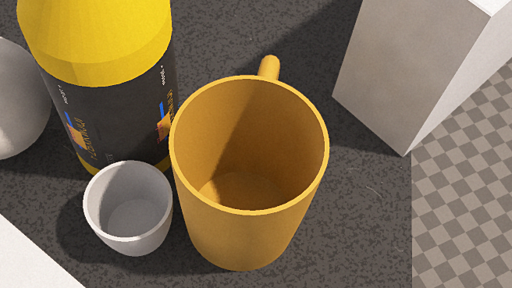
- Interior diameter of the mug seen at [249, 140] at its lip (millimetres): 67
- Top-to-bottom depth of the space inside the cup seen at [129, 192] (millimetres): 36
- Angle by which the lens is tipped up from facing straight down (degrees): 30
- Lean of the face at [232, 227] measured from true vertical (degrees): 2
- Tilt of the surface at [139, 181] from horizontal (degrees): 83
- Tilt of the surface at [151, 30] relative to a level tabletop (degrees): 59
